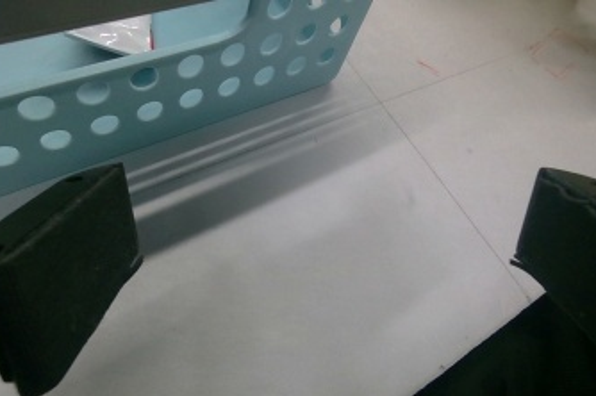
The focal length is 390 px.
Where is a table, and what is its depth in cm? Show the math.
Pixel: (298, 295)
Endpoints: (251, 118), (423, 385)
Size in pixels = √((423 - 251)² + (385 - 118)²) = 318 px
True size ≈ 12.3 cm
Distance = focal length · true size / size in pixels = 390 · 12.3 / 318 = 15.1 cm
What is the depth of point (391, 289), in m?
0.146
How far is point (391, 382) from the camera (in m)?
0.131
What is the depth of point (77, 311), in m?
0.067
